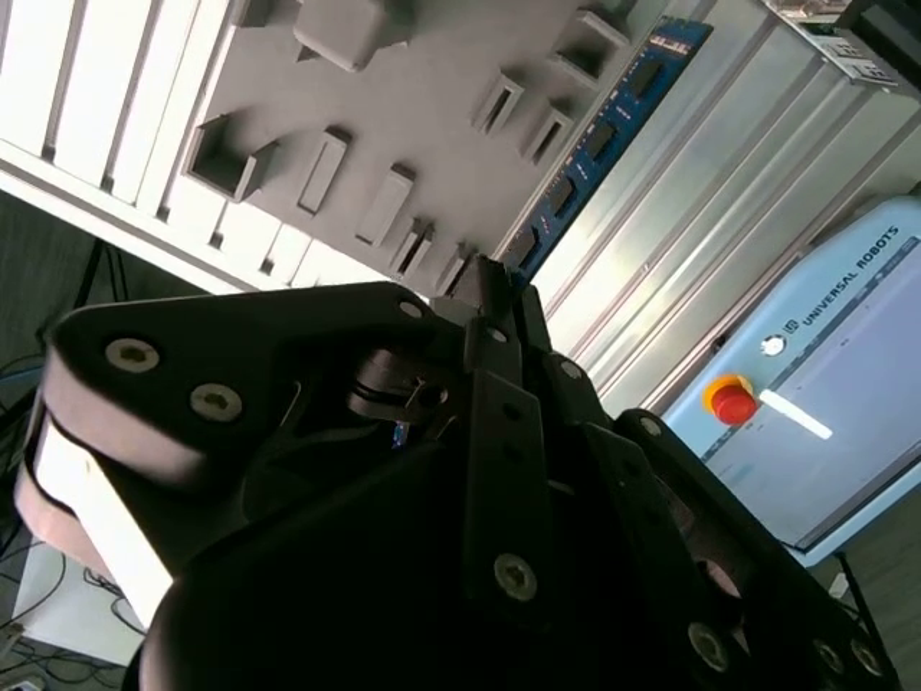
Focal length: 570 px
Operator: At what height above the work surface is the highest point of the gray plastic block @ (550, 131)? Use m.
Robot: approximately 0.030 metres
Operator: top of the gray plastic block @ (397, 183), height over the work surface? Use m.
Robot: approximately 0.018 metres
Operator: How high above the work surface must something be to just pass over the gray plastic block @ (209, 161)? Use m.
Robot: approximately 0.045 metres
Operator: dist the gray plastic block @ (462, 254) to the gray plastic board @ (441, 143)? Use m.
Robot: approximately 0.073 metres
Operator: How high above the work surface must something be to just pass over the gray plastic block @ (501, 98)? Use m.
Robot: approximately 0.030 metres
